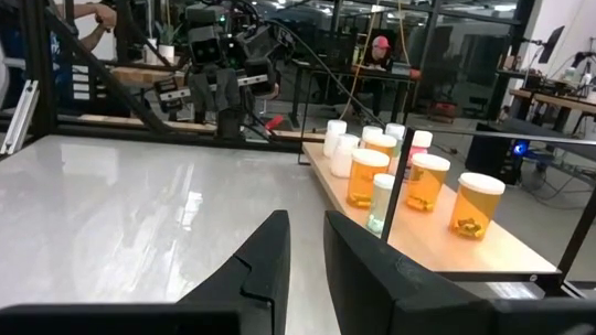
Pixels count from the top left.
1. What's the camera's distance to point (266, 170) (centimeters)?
65.1 centimeters or so.
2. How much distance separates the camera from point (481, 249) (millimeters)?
Maybe 391 millimeters.
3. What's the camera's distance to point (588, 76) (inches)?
123.7 inches.
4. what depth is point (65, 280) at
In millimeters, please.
About 322 millimeters.
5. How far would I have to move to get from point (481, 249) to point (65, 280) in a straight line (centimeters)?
Approximately 41.8 centimeters.
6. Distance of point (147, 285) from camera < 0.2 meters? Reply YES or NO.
NO
